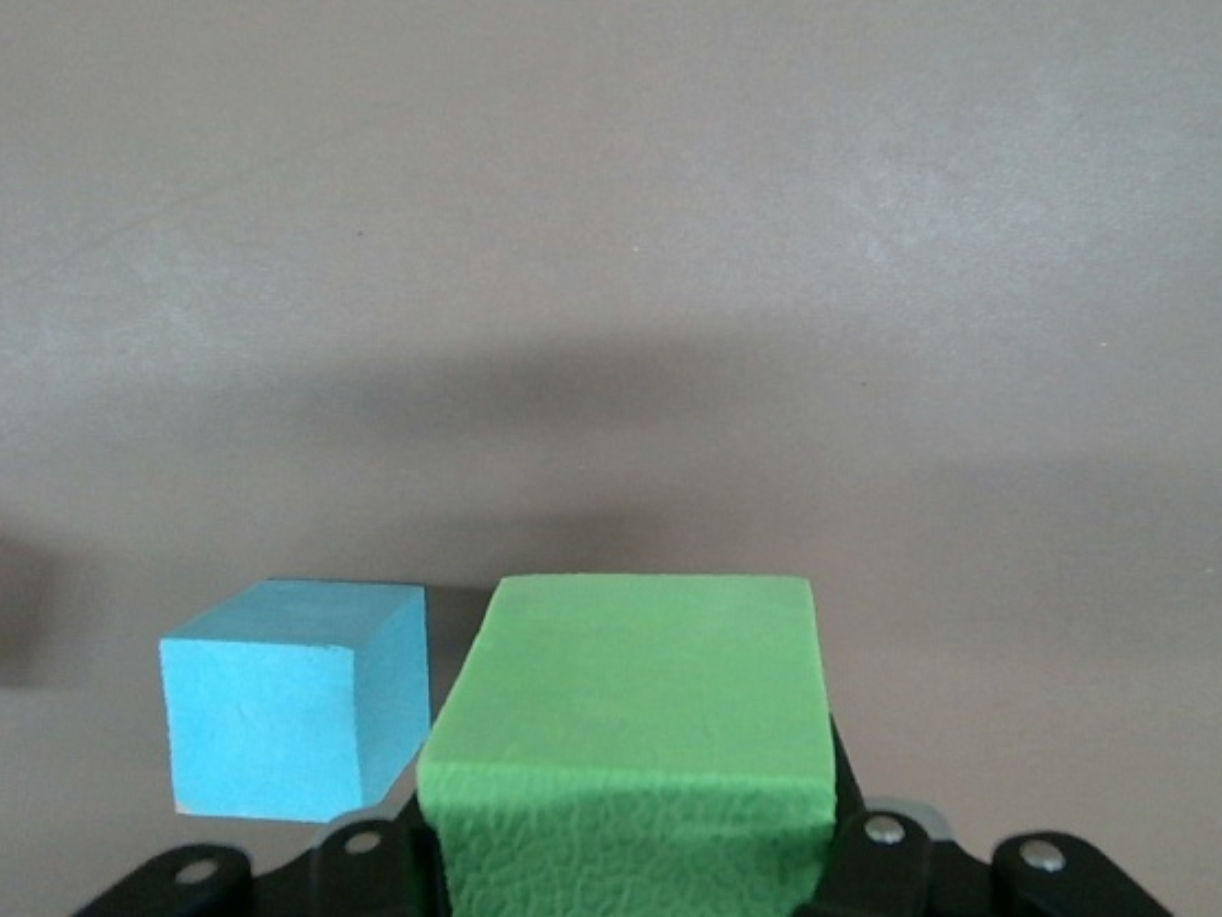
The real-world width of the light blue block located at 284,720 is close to 8.2 cm.
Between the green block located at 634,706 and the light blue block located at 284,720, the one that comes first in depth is the green block.
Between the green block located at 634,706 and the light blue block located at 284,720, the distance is 18.4 cm.
